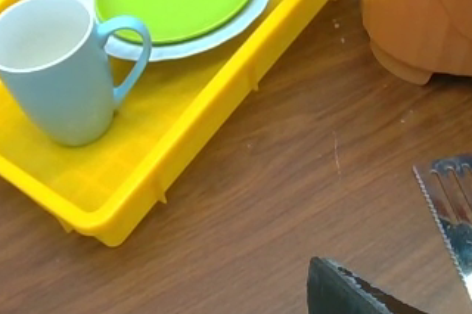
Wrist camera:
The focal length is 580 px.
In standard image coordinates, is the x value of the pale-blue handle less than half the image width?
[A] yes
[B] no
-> A
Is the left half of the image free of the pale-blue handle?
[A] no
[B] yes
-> A
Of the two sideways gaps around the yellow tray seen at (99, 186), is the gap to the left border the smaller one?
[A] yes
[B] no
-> A
